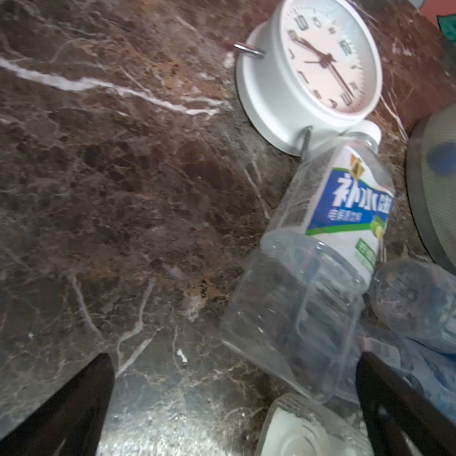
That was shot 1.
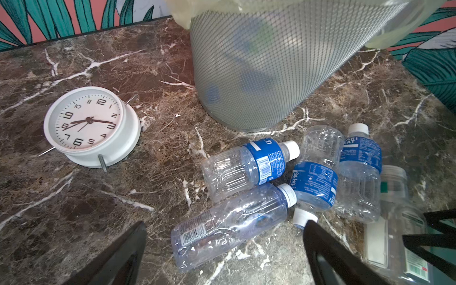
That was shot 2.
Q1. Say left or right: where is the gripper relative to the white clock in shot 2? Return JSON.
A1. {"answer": "right"}

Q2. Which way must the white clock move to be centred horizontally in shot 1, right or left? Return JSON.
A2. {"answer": "left"}

